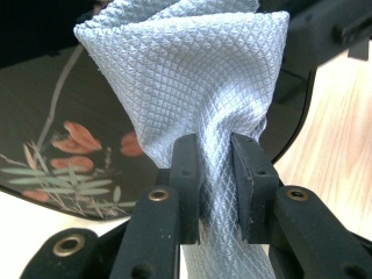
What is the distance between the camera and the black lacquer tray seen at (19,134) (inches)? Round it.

5 in

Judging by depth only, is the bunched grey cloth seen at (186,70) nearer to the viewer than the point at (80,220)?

Yes

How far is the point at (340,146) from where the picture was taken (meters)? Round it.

0.22 m

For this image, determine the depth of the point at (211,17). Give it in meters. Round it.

0.08 m

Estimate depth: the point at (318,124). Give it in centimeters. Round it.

23 cm

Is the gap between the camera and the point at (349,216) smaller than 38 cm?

Yes

